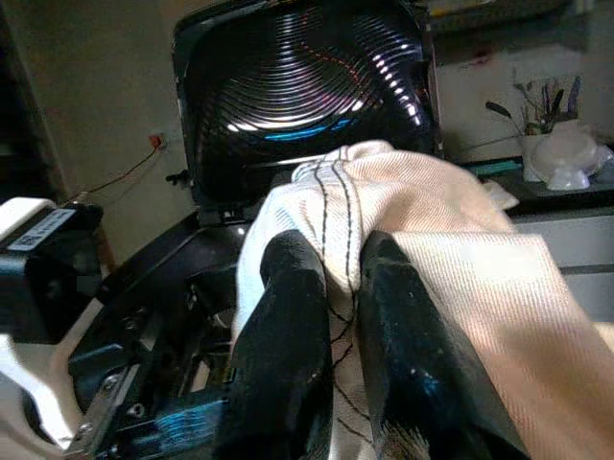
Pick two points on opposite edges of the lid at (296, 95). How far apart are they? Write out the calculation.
Actual span ≈ 42.1 cm
Edges: (180, 111), (433, 77)
Span in the image = √((433 − 180)² + (111 − 77)²) = 255 px
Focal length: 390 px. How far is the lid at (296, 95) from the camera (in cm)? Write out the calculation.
Depth = focal length × actual span / span in the image = 390 × 42.1 / 255 = 64.4 cm
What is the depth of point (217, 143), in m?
0.678
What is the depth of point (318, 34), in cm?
60.4
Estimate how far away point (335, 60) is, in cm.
60.8
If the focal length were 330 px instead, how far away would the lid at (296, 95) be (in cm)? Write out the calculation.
Depth = focal length × actual span / span in the image = 330 × 42.1 / 255 = 54.5 cm
